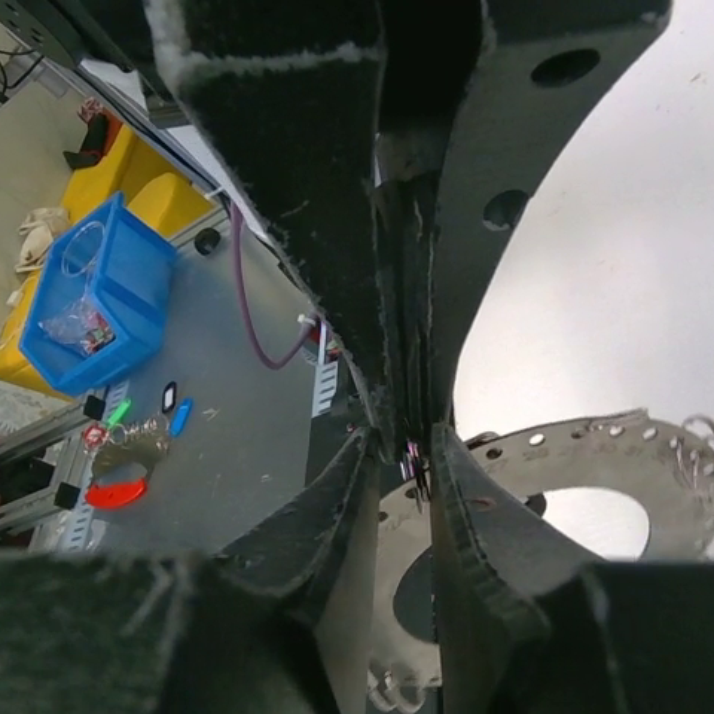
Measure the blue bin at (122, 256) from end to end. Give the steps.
Real size ~ 24.0 cm
Endpoints: (35, 365), (164, 239)
Size in the image = sqrt((164 - 35)**2 + (365 - 239)**2) = 180 px
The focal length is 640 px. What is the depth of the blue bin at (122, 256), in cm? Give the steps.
Distance = focal length * real size / size in the image = 640 * 24.0 / 180 = 85.3 cm
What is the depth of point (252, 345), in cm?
72.0
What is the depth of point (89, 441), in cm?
81.9
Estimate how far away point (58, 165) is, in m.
3.031
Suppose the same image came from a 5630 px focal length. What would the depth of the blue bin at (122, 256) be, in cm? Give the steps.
Distance = focal length * real size / size in the image = 5630 * 24.0 / 180 = 750.7 cm
